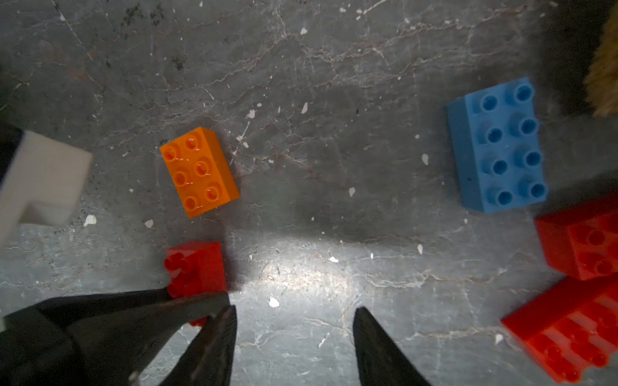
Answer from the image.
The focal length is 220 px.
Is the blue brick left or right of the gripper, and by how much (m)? Estimate: 0.109 metres to the right.
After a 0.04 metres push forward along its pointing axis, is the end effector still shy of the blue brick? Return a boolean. True
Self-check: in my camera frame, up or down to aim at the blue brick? Up, as the camera sees it.
